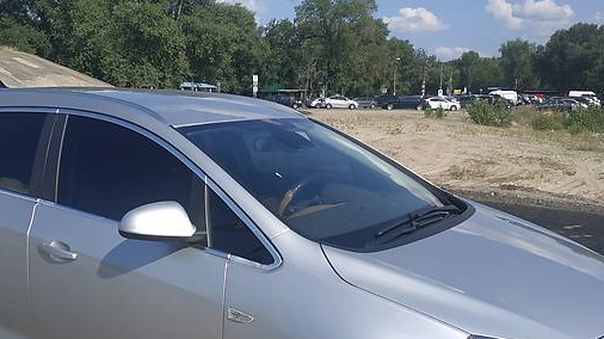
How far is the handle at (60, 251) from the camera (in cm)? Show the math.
Edges: (42, 243), (75, 260)
Actual size ≈ 15.3 cm
Size in the image = √((75 - 42)² + (260 - 243)²) = 37 px
Focal length ≈ 660 px
Depth = focal length · actual size / size in the image = 660 · 15.3 / 37 = 272.9 cm
